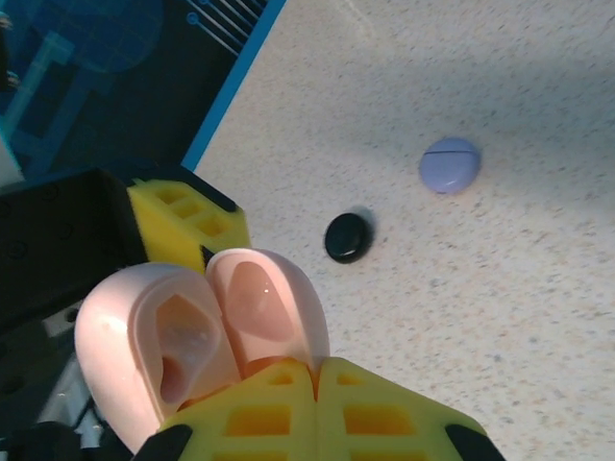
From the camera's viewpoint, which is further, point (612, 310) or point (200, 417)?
point (612, 310)

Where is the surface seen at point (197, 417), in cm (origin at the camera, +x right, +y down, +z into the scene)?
(-1.8, 3.0, 6.6)

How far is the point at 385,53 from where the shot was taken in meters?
0.458

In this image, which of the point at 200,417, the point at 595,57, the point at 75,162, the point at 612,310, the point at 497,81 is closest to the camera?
the point at 200,417

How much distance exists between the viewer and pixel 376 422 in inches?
2.83

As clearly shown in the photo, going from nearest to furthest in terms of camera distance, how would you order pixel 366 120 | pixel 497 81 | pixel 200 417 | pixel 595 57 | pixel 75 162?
pixel 200 417, pixel 595 57, pixel 497 81, pixel 366 120, pixel 75 162

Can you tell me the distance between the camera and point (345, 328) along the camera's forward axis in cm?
36.5

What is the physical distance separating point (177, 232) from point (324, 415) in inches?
3.37

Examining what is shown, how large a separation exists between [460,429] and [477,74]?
0.375 m

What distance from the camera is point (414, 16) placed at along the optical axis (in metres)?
0.448

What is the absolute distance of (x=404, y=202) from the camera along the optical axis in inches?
14.63

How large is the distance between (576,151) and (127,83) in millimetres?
604

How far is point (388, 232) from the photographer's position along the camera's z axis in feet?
1.222

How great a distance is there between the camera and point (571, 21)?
0.326 m

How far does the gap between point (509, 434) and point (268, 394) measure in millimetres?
249

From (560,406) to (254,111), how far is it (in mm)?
509

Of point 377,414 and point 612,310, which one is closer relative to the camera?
point 377,414

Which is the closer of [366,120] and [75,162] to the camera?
[366,120]

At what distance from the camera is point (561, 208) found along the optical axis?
28.3cm

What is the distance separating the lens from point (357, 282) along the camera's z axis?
37.6 cm

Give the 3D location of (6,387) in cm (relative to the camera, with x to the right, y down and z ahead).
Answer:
(-10.4, 5.4, 14.1)

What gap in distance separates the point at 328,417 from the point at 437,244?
11.44 inches

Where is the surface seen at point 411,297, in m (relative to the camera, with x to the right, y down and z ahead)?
(0.085, 0.055, 0.335)
